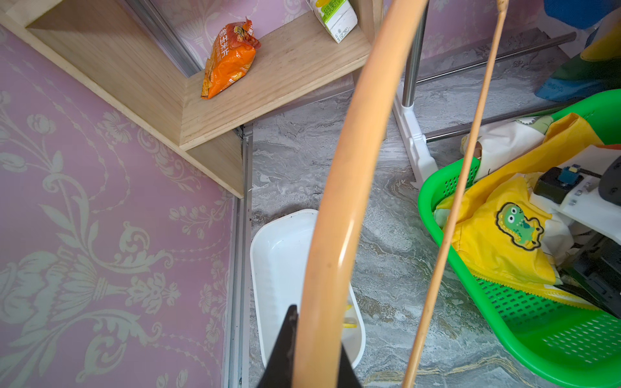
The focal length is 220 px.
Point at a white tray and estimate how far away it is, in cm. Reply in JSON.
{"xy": [281, 243], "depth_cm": 47.0}
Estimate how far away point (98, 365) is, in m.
0.260
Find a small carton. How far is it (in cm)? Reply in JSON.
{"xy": [335, 14], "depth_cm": 33.3}
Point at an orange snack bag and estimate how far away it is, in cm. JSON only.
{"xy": [236, 45], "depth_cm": 37.3}
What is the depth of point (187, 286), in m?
0.409
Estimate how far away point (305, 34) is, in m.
0.416
